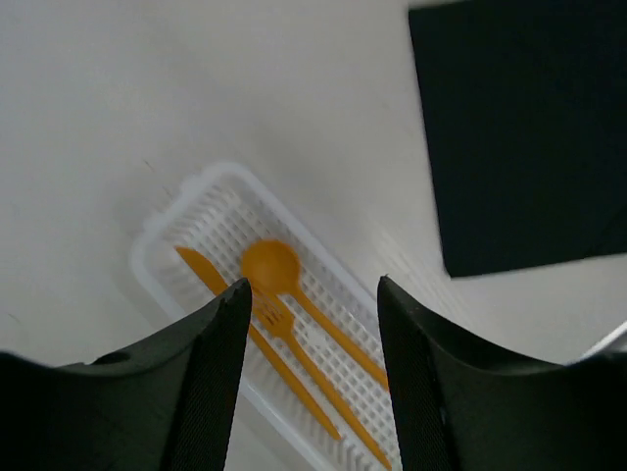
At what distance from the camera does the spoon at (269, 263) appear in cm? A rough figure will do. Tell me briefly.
Roughly 28 centimeters from the viewpoint.
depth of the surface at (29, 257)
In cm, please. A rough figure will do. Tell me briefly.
Maybe 30 centimeters.
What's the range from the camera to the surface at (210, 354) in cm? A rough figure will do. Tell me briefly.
9 centimeters from the camera.
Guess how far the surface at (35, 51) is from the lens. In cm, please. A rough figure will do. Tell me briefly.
29 centimeters.
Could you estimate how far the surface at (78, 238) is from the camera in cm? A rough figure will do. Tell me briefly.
I'd say 30 centimeters.
